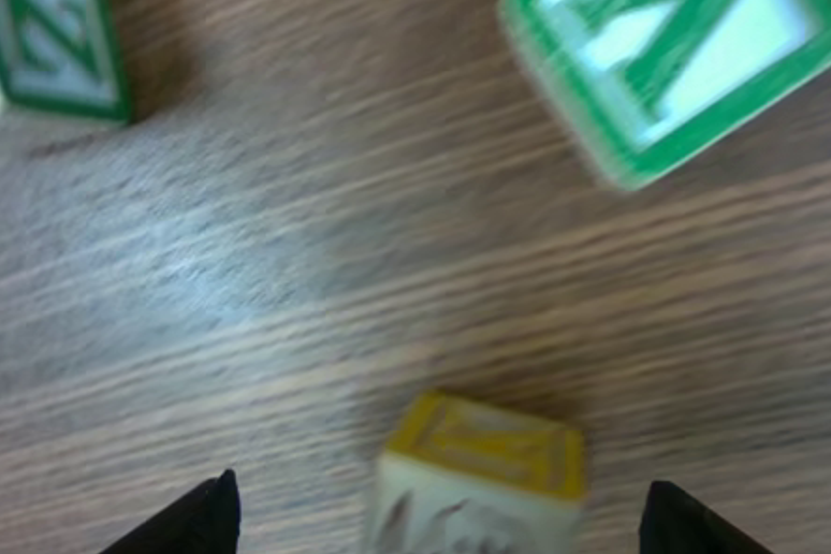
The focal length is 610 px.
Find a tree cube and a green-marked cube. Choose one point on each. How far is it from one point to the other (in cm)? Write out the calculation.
Tree cube: at (472, 524), depth ≈ 8.7 cm
Green-marked cube: at (667, 38), depth ≈ 7.4 cm
Gap across the image ≈ 6.8 cm
Depth gap = 8.7 - 7.4 = 1.3 cm
Straight-line distance = sqrt(gap across the image^2 + depth gap^2) = sqrt(6.8^2 + 1.3^2) = 6.9 cm
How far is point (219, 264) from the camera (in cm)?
12.4
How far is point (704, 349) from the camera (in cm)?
10.6
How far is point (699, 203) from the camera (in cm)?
10.3
